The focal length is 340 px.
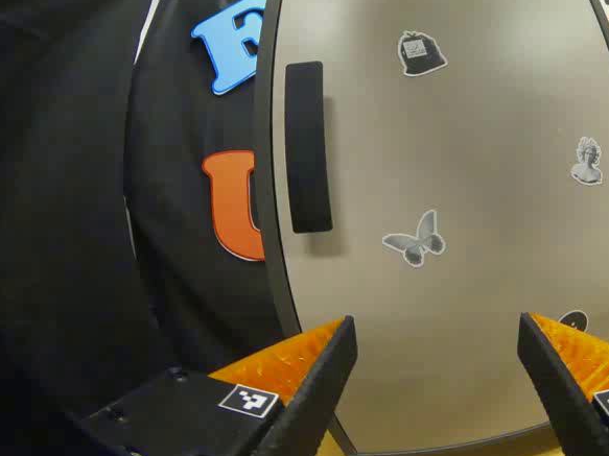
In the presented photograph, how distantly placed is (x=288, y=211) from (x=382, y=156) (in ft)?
0.28

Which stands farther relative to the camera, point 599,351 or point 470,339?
point 470,339

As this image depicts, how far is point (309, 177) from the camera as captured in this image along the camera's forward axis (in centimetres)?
24.3

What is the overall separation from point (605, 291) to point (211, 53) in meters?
0.99

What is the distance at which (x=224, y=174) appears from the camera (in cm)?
77.9

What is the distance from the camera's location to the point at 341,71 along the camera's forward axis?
9.59 inches

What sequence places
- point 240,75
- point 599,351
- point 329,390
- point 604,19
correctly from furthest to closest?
point 240,75, point 604,19, point 329,390, point 599,351

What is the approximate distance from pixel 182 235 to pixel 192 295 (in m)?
0.17

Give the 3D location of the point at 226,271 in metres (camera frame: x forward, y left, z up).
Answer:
(0.793, 0.195, -0.120)

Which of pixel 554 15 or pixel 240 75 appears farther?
pixel 240 75

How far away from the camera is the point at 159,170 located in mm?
811

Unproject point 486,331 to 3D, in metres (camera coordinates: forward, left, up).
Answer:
(0.240, -0.141, -0.105)

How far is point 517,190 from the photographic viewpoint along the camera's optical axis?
22.4 centimetres

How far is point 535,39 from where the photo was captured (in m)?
0.20

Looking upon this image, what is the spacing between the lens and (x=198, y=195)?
799mm

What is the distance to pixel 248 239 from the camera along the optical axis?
2.519 ft

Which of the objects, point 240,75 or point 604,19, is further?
point 240,75

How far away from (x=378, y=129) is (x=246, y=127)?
588 millimetres

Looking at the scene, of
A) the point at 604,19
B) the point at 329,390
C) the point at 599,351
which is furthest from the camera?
the point at 604,19

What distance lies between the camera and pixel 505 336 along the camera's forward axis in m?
0.24

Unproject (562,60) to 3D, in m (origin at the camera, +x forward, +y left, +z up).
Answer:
(0.200, -0.224, 0.176)

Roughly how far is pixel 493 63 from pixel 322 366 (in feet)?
0.93

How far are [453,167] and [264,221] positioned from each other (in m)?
0.15
